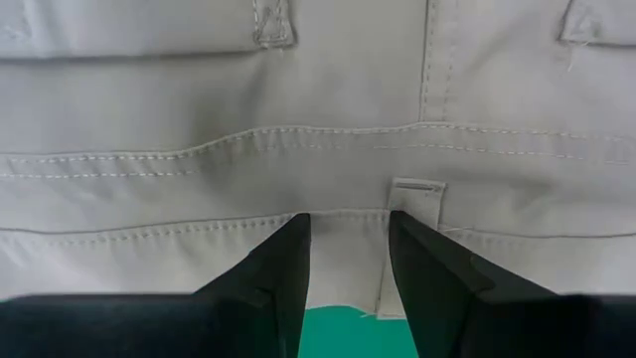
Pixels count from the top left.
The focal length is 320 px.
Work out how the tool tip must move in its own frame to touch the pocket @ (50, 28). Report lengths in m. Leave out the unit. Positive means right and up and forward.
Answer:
[-0.087, +0.064, +0.004]
